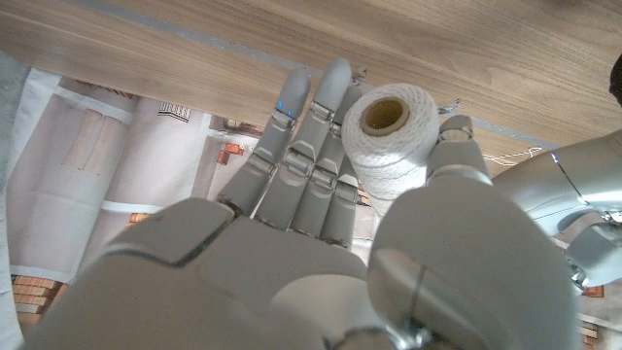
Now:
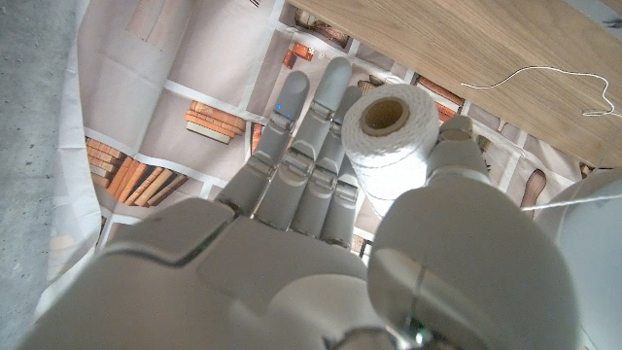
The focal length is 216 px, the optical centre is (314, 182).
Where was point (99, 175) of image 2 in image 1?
[29, 312]
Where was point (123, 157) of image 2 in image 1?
[59, 285]
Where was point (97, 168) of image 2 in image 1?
[27, 305]
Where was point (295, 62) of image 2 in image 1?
[229, 158]
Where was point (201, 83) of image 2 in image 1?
[139, 195]
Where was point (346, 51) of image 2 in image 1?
hidden
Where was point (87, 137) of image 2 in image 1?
[16, 275]
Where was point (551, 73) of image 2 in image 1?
hidden
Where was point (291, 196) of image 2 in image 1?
moved
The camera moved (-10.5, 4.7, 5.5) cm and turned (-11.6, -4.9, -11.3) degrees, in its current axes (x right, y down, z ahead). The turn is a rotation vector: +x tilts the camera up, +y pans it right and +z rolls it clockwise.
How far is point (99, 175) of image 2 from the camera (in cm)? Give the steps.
Same point in image 1: (29, 312)
Lens distortion: small, but non-square pixels can throw off triangulation
Estimated depth ≈ 47.1 cm
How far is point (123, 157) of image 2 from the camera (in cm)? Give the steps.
Same point in image 1: (59, 285)
Lens distortion: small, but non-square pixels can throw off triangulation
Estimated depth ≈ 47.1 cm
